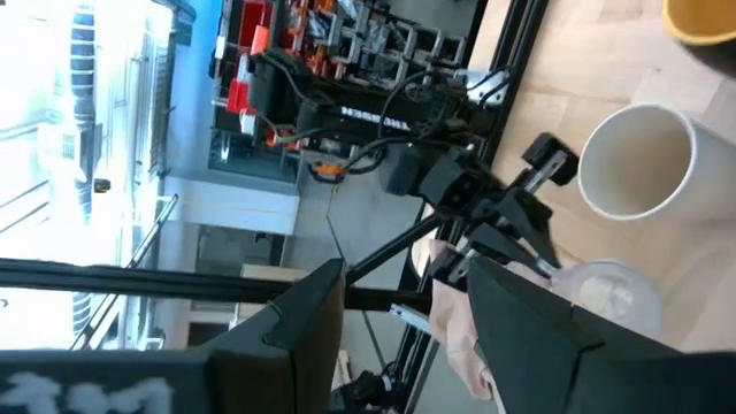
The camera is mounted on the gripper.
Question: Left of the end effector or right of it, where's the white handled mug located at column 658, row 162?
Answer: Right.

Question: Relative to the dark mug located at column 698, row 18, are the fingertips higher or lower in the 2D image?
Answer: Lower.

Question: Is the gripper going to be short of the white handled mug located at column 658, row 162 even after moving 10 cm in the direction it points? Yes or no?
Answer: Yes.

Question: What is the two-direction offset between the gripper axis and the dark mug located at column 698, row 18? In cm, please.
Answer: Right by 19.9 cm and up by 8.6 cm.

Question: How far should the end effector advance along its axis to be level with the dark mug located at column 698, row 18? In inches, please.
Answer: Around 6.6 in.

